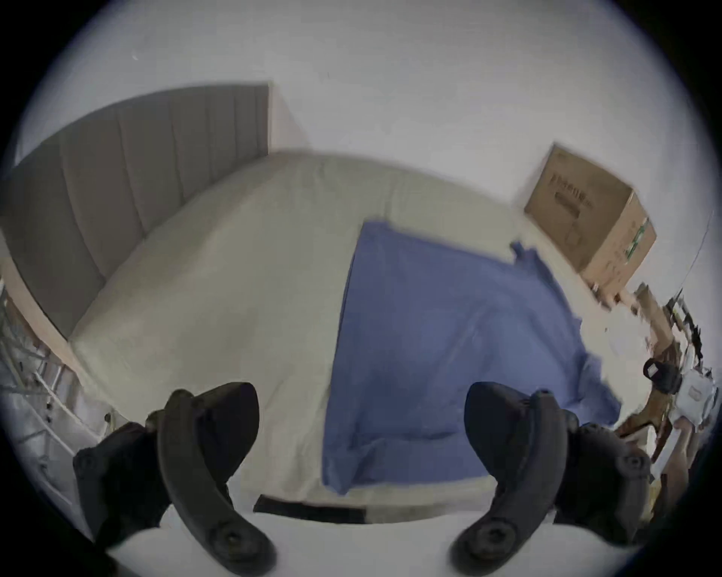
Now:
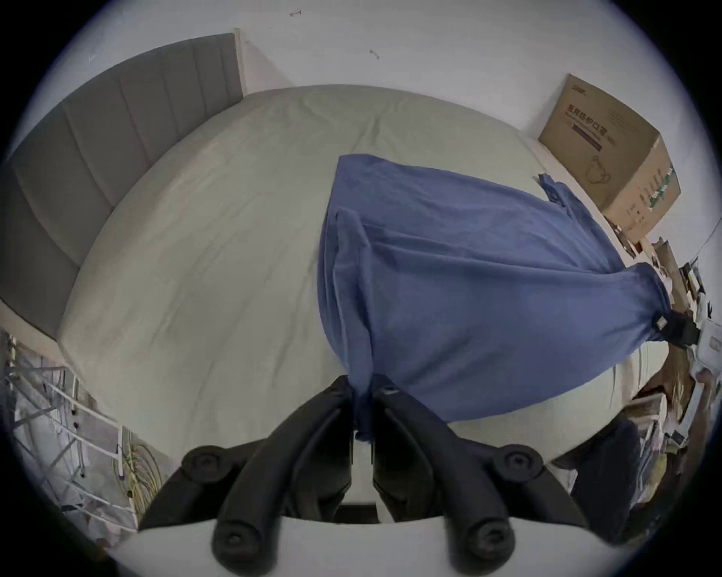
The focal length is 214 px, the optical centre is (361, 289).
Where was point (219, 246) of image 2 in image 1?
[271, 296]
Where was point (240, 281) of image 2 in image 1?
[292, 327]
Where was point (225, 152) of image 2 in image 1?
[262, 208]
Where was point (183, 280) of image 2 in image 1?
[239, 317]
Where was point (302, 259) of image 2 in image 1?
[339, 315]
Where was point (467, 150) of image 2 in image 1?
[460, 227]
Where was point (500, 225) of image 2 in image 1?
[480, 294]
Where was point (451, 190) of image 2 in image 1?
[445, 266]
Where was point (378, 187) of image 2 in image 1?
[391, 263]
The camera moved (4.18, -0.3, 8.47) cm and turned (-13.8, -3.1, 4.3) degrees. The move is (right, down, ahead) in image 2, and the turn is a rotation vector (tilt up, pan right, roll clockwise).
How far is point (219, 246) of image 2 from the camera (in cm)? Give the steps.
Same point in image 1: (271, 296)
Lens distortion: too large to triangulate
Depth by eye ≈ 19.3 cm
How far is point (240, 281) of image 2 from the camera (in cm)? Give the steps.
Same point in image 1: (292, 327)
Lens distortion: too large to triangulate
Depth by eye ≈ 17.6 cm
